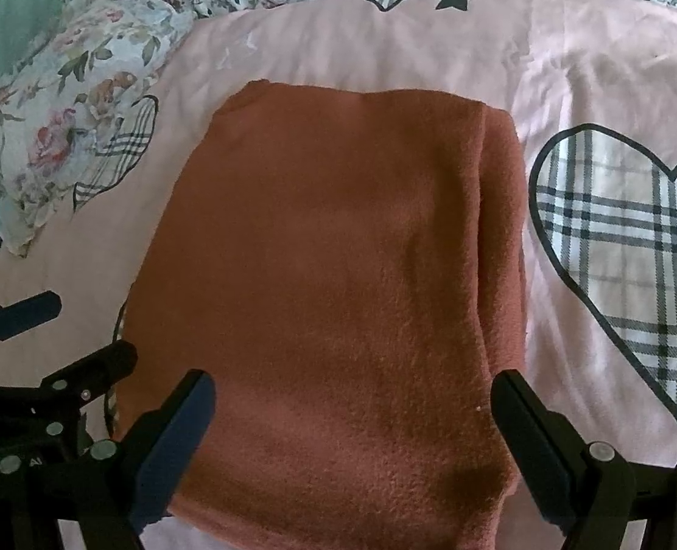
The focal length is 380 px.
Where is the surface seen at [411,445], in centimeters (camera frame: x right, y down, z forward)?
(2.9, 6.9, 14.0)

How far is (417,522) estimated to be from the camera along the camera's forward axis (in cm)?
12.7

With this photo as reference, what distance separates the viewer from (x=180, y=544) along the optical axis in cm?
17.8

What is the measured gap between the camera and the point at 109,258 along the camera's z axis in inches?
12.61

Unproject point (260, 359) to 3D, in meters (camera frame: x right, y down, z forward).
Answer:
(-0.038, 0.041, 0.177)

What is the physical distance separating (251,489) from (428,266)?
0.440 ft

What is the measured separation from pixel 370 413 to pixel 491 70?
0.247m

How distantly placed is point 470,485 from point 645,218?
18.3cm

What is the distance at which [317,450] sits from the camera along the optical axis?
0.499ft

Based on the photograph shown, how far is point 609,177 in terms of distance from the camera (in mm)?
187

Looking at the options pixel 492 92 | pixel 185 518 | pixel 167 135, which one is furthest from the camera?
pixel 167 135

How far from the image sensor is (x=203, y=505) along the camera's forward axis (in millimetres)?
159

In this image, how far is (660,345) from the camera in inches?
5.48

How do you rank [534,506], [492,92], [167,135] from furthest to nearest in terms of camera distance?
[167,135] > [492,92] > [534,506]

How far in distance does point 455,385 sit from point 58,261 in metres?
0.449

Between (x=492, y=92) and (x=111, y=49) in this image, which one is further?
(x=111, y=49)

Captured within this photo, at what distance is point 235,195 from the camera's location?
0.742 ft

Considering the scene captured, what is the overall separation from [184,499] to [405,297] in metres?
0.158

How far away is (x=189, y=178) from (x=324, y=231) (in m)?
0.125

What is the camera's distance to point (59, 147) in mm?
416

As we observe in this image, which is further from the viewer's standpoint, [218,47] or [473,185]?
[218,47]

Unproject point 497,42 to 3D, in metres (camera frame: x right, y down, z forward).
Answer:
(0.124, -0.184, 0.237)

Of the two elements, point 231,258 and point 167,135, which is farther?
point 167,135
